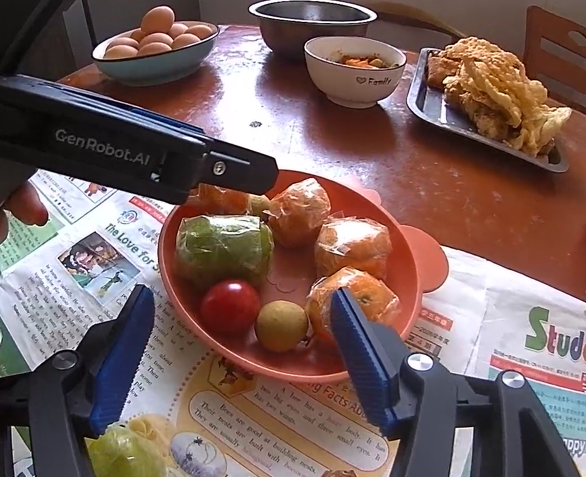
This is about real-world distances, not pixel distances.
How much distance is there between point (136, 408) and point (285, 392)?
0.255ft

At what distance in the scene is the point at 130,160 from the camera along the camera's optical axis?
0.086 metres

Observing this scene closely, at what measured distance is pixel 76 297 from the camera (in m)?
0.187

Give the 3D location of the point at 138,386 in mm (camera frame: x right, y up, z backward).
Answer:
(-79, -81, -158)

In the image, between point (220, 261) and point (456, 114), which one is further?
point (456, 114)

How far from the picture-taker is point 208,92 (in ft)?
1.235

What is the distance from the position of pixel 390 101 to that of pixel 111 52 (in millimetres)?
368

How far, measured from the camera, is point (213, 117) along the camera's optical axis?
0.338 metres

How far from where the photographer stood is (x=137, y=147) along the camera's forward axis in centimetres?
8.6

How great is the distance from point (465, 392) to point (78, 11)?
3.083 ft

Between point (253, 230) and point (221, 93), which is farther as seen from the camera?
point (221, 93)

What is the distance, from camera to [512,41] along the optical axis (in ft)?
2.820

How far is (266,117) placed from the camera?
339 mm

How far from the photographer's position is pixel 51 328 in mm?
170

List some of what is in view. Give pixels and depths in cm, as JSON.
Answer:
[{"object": "small yellow fruit", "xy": [282, 325], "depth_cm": 16.4}, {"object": "tomato", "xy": [229, 305], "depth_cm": 16.2}]

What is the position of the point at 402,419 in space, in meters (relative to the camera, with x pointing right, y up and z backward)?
(0.026, -0.040, -0.067)

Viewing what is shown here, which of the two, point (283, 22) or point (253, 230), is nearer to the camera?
point (253, 230)

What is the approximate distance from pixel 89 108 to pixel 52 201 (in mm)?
226
